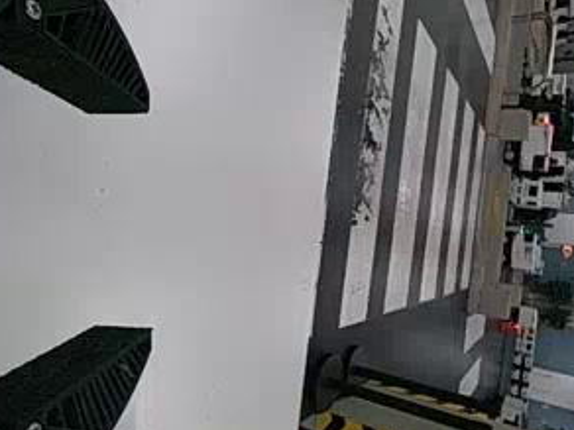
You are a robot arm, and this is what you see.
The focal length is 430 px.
1. Of the spot at pixel <457, 173> and the spot at pixel <348, 130>, which lies nearer to the camera?
spot at pixel <348, 130>
2. distance the spot at pixel <356, 14> and the spot at pixel <348, 130>
Measure in cm. Digits only.
64
3. Compute the depth of the spot at pixel <413, 73> in camera coordinates. Measure in cm. Digits only.
321
4. Is the spot at pixel <356, 14> less than 140 centimeters from the camera? Return a boolean.
False
5. Distance from the spot at pixel <67, 317> to the spot at pixel <457, 173>? Measure in cm. Digits only.
481
6. How far away does the spot at pixel <67, 317> sit from the point where this was shot? Measure in cm. Digits only.
35
